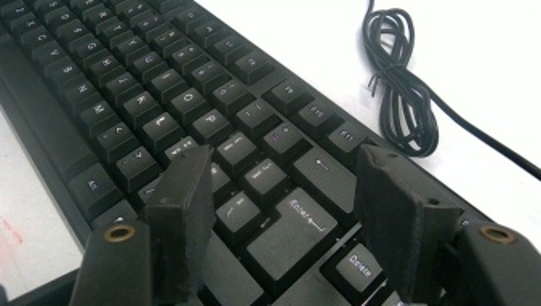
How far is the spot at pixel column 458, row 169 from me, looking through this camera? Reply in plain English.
17.5cm from the camera.
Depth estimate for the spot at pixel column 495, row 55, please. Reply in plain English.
Somewhere near 22.9cm.
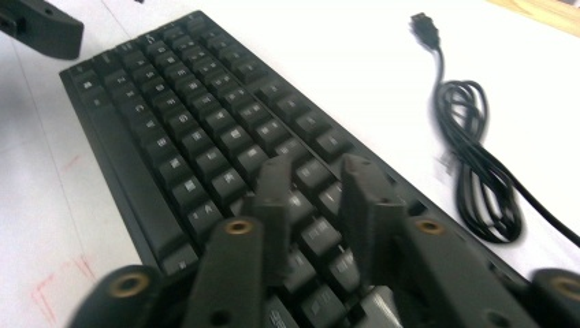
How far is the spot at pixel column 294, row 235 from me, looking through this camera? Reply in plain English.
13.9cm from the camera.
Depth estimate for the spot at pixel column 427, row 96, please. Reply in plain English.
Somewhere near 21.5cm.
